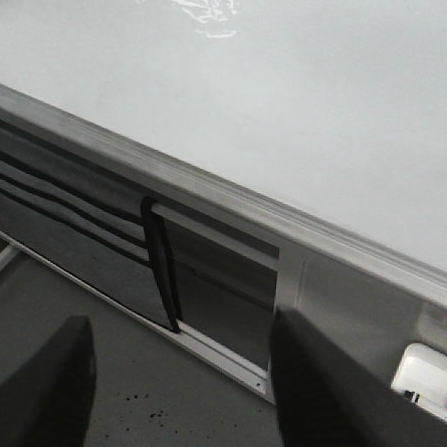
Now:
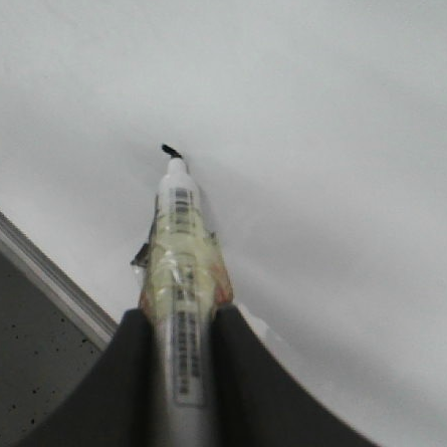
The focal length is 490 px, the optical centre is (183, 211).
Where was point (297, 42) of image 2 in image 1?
out of view
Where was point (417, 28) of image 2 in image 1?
out of view
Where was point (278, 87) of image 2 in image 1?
out of view
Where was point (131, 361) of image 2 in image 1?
on the gripper
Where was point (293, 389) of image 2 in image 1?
on the gripper
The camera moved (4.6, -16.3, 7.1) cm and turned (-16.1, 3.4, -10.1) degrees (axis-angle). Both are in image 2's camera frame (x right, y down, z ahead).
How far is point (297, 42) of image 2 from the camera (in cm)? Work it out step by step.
Same point in image 1: out of view, so can't triangulate
Depth ≈ 13.7 cm
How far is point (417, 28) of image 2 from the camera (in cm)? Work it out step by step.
Same point in image 1: out of view, so can't triangulate
Depth ≈ 12.0 cm
